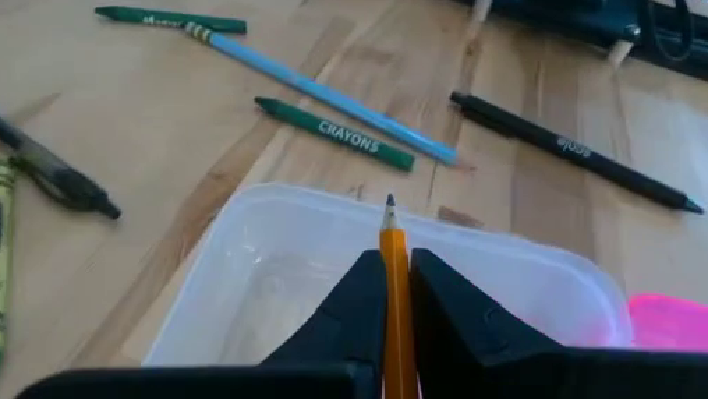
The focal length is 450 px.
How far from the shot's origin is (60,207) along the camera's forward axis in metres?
0.175

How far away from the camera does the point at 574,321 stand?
149mm

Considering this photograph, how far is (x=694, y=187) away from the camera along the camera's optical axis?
9.98 inches

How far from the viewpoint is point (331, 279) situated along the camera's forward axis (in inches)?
6.82

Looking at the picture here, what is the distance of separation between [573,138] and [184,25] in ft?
0.780

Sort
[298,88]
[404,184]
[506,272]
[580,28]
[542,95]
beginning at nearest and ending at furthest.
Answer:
1. [506,272]
2. [404,184]
3. [298,88]
4. [542,95]
5. [580,28]

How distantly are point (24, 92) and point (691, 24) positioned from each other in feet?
1.356

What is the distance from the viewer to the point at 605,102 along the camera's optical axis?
0.296 m

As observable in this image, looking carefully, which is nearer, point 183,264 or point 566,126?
point 183,264

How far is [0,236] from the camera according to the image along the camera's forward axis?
6.23 inches

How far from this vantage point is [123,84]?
0.745ft

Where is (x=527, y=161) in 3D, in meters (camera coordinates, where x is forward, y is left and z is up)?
(0.244, -0.093, 0.021)

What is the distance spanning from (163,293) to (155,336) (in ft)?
0.053

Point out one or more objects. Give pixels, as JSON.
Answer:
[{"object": "orange pencil", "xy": [393, 293]}]

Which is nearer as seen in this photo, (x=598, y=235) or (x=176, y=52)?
(x=598, y=235)

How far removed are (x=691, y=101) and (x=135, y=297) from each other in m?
0.365

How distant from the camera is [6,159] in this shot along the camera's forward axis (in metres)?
0.182

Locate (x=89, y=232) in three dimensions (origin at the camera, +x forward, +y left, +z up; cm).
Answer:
(17.0, 10.0, -1.2)
